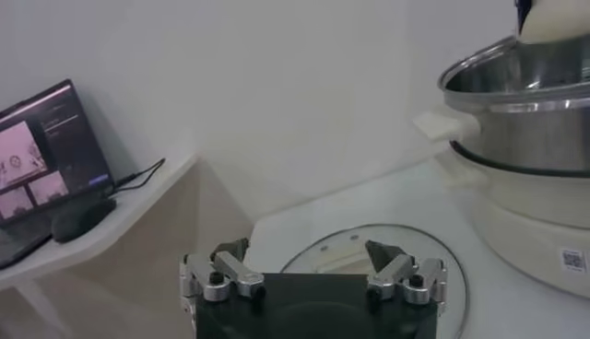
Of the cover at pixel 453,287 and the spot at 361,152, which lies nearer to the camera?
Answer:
the cover at pixel 453,287
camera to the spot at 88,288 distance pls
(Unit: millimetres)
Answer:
around 883 mm
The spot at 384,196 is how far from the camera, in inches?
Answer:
around 23.4 in
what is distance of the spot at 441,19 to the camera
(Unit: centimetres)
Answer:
around 54.8 cm
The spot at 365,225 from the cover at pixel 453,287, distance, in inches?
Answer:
around 7.7 in
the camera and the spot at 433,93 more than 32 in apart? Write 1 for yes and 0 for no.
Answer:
0
